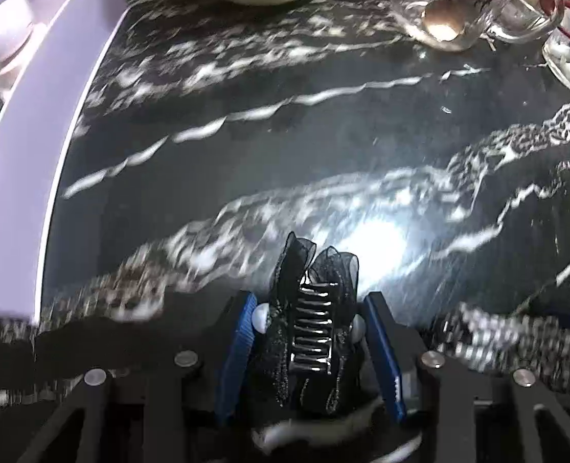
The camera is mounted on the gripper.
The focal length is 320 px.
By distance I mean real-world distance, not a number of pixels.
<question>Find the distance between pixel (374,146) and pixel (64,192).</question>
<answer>Approx. 0.171 meters.</answer>
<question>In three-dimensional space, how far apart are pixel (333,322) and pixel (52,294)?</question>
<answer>Approx. 0.139 meters.</answer>
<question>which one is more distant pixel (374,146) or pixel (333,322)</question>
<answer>Pixel (374,146).</answer>
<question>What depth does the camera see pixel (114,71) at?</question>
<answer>Approx. 0.163 meters.</answer>
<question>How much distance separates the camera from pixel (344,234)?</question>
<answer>Approx. 0.142 meters.</answer>
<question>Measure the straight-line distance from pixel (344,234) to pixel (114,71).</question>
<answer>Approx. 0.175 meters.</answer>
